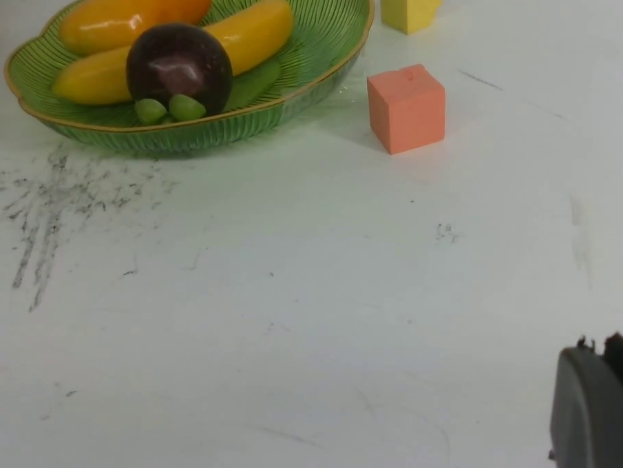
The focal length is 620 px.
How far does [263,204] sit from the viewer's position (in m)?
0.351

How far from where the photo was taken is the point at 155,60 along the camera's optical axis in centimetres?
36.9

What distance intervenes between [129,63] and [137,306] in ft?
0.504

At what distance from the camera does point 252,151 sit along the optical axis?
0.390 metres

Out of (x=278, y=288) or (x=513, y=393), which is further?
(x=278, y=288)

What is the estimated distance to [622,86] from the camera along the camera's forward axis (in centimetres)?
38.2

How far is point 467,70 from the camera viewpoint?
1.392 ft

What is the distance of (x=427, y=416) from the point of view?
23.9cm

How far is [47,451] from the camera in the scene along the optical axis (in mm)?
256

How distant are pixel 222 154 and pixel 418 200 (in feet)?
0.432

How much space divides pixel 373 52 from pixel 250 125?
0.147 meters

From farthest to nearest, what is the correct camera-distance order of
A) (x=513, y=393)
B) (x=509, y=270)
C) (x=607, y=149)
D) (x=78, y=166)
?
(x=78, y=166), (x=607, y=149), (x=509, y=270), (x=513, y=393)

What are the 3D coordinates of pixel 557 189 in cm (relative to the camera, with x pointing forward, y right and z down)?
(32.2, 12.9, -2.3)

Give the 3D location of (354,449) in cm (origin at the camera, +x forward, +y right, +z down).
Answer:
(23.4, 1.6, 8.1)

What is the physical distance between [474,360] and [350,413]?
0.183ft

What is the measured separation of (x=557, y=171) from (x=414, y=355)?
14.4 cm

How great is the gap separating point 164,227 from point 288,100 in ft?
0.326

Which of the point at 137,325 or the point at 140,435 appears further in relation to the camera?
the point at 137,325

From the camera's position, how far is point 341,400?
250 mm

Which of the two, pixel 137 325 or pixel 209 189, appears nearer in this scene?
pixel 137 325

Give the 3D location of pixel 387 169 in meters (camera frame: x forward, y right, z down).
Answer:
(0.357, 0.044, -0.037)

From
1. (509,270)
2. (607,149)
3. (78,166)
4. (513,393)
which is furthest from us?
(78,166)

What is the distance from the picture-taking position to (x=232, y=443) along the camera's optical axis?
0.245 metres
